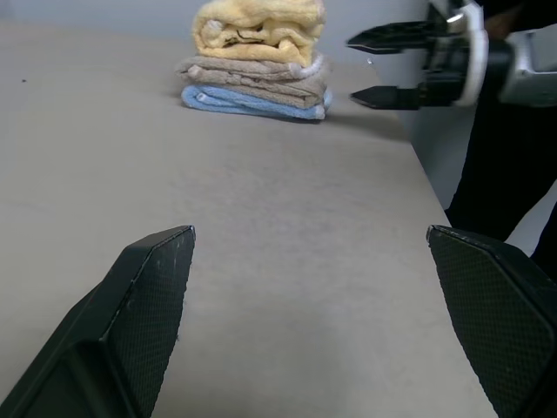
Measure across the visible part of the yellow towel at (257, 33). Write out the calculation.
True size ~ 14.1 cm
Endpoints: (193, 33), (320, 33)
Apparent size = 320 - 193 = 127 px
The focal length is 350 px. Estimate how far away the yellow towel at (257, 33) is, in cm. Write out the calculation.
Distance = focal length * true size / apparent size = 350 * 14.1 / 127 = 38.9 cm
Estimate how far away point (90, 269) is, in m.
0.187
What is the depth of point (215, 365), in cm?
15.2
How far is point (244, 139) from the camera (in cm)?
33.7
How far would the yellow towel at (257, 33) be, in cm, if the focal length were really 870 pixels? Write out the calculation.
Distance = focal length * true size / apparent size = 870 * 14.1 / 127 = 96.6 cm
